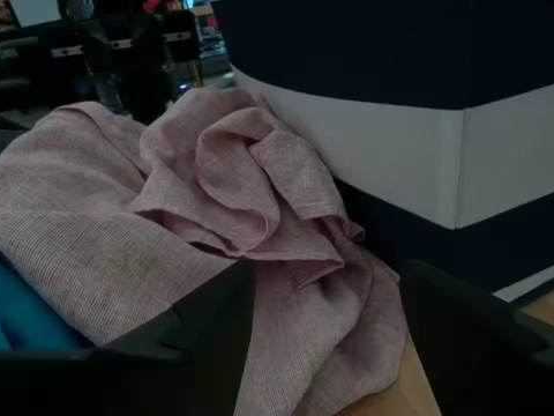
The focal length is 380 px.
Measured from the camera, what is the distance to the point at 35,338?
0.147 metres

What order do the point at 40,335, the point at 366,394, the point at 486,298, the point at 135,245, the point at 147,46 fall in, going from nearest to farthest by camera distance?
1. the point at 486,298
2. the point at 40,335
3. the point at 135,245
4. the point at 366,394
5. the point at 147,46

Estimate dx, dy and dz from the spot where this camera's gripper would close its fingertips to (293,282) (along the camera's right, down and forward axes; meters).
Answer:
(-0.003, 0.032, 0.147)

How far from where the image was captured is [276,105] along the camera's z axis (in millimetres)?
302

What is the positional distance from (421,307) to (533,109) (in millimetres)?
138

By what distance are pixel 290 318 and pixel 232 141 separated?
130 millimetres

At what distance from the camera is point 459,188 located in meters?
0.178

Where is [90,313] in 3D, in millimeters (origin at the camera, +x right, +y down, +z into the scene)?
(-77, 43, 157)

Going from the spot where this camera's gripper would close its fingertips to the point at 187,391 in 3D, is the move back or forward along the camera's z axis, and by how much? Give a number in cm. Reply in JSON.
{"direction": "back", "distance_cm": 5.0}

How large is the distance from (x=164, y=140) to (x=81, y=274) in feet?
0.409

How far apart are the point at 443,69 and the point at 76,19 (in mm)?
502

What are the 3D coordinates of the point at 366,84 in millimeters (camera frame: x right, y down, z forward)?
(48, -66, 198)

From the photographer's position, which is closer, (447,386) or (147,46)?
(447,386)

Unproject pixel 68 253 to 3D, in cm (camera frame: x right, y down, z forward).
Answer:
(-8.9, 2.0, 16.4)

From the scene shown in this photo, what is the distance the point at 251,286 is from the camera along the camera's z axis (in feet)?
0.319

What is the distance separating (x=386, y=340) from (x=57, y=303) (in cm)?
19.8

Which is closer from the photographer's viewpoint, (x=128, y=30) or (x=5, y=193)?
(x=5, y=193)

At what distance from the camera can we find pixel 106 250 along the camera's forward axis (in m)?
0.172

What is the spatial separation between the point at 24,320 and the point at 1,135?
1.344 feet

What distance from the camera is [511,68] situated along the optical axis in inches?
6.07

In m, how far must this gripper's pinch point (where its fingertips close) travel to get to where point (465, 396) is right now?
0.047

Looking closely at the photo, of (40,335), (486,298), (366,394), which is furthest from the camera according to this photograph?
(366,394)

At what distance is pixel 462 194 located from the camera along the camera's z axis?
0.181m

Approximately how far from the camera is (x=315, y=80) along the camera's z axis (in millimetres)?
236

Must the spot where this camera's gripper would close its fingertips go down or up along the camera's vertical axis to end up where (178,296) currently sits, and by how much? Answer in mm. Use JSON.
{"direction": "down", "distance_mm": 24}

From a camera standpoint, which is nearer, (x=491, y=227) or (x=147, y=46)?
(x=491, y=227)

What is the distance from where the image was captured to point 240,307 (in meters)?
0.088
